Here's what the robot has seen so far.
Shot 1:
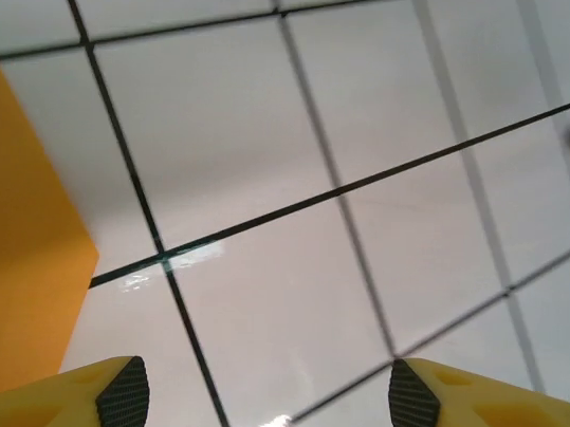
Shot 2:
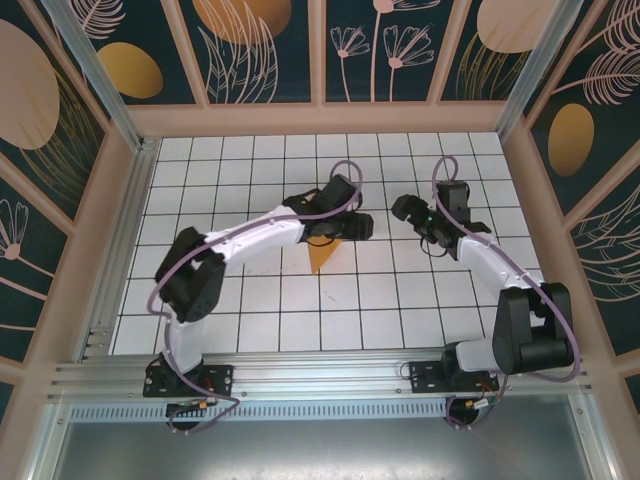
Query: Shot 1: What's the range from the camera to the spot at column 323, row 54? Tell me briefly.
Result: Approximately 23.3 cm.
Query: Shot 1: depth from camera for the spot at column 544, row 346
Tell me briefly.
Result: Somewhere near 28.8 cm.
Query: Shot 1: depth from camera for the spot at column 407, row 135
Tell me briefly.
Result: Looks like 25.3 cm.
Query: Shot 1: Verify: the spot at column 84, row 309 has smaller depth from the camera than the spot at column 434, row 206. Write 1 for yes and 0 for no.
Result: 1
